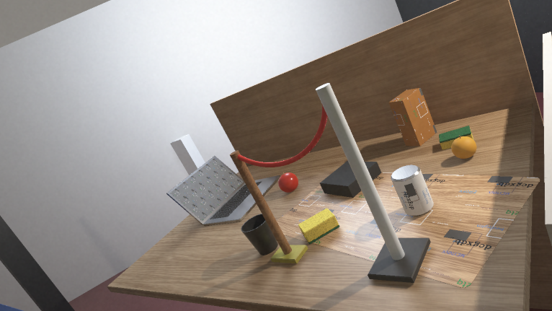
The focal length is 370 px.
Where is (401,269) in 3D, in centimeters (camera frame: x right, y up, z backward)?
(25.6, -23.3, -75.5)

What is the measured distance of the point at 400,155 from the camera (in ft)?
4.178

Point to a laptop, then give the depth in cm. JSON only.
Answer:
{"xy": [217, 194], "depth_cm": 165.6}

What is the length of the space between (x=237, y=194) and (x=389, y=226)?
3.250 ft

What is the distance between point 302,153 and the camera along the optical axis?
0.798 metres

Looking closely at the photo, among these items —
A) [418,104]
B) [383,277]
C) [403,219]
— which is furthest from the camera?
[418,104]

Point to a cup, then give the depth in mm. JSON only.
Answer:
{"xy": [259, 234], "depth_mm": 1066}

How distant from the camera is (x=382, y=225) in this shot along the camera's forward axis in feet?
2.494

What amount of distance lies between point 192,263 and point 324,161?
65.7cm

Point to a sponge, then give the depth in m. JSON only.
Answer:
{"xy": [318, 226], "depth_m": 1.027}

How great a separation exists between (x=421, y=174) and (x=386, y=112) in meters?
0.623

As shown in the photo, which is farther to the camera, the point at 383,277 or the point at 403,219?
the point at 403,219

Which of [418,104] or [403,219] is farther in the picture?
[418,104]

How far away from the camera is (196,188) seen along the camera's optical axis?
1627 millimetres

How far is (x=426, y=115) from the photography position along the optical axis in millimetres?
1272

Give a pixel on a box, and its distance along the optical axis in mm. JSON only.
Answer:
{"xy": [413, 117], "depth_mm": 1243}

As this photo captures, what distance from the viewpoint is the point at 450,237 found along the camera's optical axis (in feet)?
2.603

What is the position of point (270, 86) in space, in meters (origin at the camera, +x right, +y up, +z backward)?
(-0.025, 0.317, -1.713)

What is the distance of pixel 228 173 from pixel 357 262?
0.994 meters

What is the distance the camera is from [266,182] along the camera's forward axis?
162.8 centimetres

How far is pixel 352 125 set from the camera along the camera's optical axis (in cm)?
158.0
